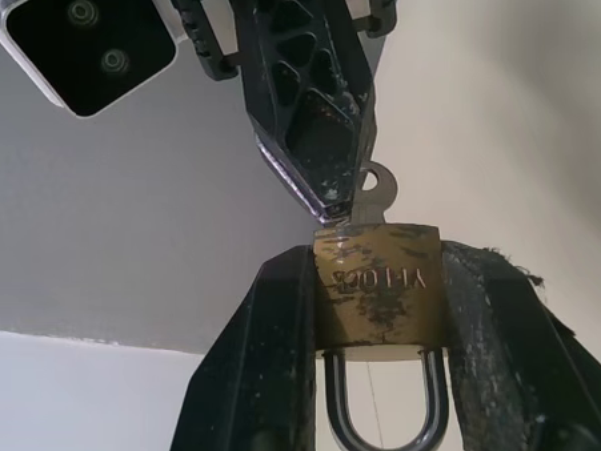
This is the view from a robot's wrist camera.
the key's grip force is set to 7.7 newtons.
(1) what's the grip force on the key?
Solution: 7.7 newtons
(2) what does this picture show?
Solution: a black gripper holding a key at a scuffed brass padlock that's clamped between two other dark jaws.
(3) From where this photo was taken, how far away is the brass padlock at pixel (377, 300)?
Solution: Roughly 0.088 m.
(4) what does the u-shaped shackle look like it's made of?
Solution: shiny metal, probably steel
(5) For this image, determine the depth of the surface at (356, 314).
Solution: Maybe 0.089 m.
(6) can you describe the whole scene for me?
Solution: two dark gripper jaws are holding a worn brass padlock with its shackle pointing toward the bottom of the picture. another black gripper comes in from the top and pinches a key at the lock's other end. the background is plain grey and off-white surfaces, and a black device with two round lenses sits in the top left corner.
